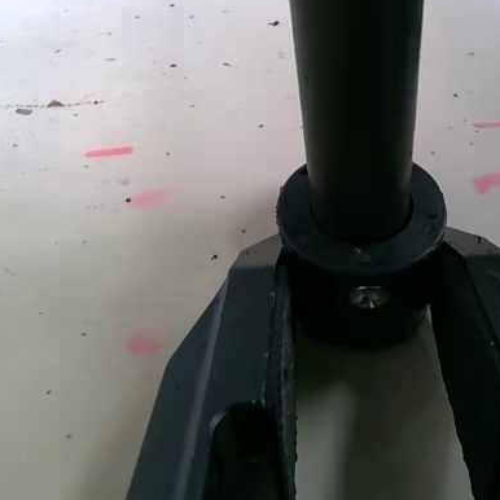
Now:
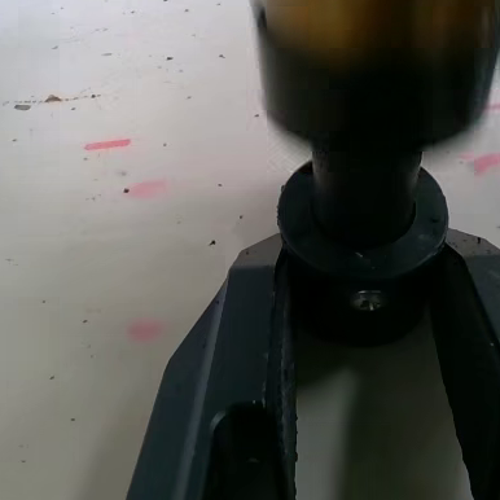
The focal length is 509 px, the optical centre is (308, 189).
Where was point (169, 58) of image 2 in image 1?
[173, 66]
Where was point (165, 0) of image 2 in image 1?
[170, 6]
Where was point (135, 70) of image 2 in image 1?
[138, 76]
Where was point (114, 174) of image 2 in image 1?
[116, 182]
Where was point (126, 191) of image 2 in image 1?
[128, 200]
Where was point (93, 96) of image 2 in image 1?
[96, 102]
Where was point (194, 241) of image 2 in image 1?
[196, 254]
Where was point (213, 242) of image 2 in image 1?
[214, 257]
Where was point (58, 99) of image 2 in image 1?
[61, 104]
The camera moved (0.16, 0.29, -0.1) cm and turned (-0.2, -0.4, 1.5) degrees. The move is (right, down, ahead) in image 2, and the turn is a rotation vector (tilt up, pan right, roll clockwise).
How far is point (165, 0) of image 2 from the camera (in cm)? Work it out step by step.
Match in image 1: (170, 6)
Lens distortion: small
Corrected for the turn = (170, 6) rotated by (0.2, 0.4, -1.5) degrees = (169, 8)
Shift in y = 8 − 0 = 8 px, too small to triangulate
Depth ≈ 17.5 cm
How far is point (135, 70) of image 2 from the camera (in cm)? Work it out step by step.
Match in image 1: (138, 76)
Lens distortion: small
Corrected for the turn = (138, 76) rotated by (0.2, 0.4, -1.5) degrees = (139, 79)
Shift in y = 79 − 70 = 9 px, too small to triangulate
Depth ≈ 15.0 cm
